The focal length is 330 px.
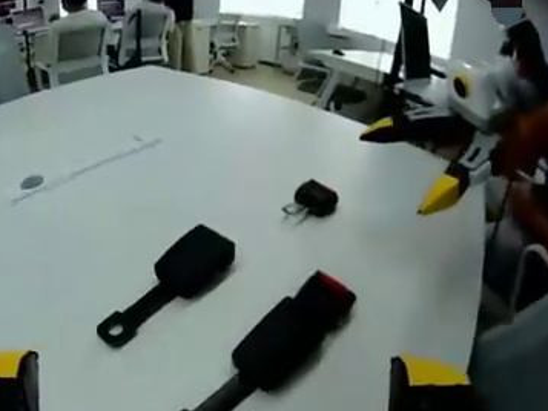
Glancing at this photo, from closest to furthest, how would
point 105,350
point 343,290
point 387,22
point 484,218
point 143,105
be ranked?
point 105,350 < point 343,290 < point 484,218 < point 143,105 < point 387,22

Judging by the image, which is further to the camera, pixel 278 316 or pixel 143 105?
pixel 143 105

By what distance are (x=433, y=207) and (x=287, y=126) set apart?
0.434m

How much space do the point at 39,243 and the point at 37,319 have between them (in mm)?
112

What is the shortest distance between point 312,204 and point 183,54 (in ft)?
11.071

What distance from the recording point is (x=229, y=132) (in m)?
0.607

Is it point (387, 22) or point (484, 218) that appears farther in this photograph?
point (387, 22)

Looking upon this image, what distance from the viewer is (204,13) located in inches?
197.91

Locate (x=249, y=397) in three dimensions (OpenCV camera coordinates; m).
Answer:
(-0.013, 0.147, 0.218)

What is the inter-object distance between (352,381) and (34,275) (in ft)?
1.055

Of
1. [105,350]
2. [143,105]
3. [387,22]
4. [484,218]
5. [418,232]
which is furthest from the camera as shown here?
[387,22]

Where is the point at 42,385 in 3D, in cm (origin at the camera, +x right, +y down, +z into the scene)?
(-17.3, 14.6, 17.7)

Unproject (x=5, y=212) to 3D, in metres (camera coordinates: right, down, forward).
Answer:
(-0.351, 0.010, 0.321)

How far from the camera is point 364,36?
374.2 cm

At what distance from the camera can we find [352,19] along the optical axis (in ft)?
12.789

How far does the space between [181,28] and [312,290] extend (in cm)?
339.2

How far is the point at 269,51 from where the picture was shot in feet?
15.247

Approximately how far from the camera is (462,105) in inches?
12.17

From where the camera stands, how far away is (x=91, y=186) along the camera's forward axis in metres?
0.401

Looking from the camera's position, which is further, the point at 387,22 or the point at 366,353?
the point at 387,22

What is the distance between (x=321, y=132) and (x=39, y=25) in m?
3.257

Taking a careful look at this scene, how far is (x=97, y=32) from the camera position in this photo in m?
1.796

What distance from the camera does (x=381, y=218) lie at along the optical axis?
44.5 centimetres
